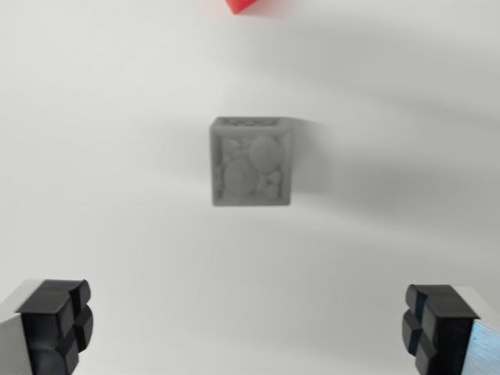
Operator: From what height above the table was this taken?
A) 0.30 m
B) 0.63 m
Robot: A
